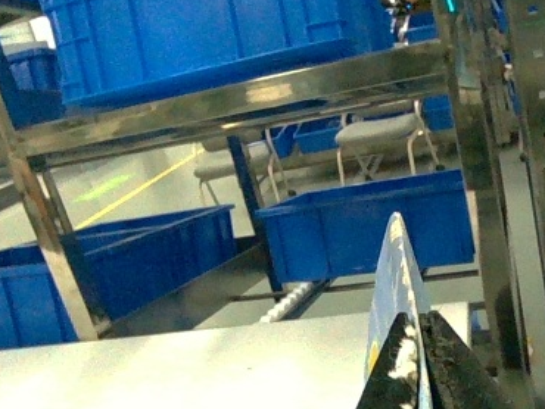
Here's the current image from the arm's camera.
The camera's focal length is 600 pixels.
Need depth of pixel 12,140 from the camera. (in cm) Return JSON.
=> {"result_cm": 88.8}
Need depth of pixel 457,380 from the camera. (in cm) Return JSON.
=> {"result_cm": 7.6}
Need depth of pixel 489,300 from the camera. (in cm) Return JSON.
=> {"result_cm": 74.9}
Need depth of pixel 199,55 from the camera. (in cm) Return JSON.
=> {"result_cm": 75.5}
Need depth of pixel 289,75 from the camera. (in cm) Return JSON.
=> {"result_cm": 71.4}
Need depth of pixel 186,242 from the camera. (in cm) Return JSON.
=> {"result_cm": 142.6}
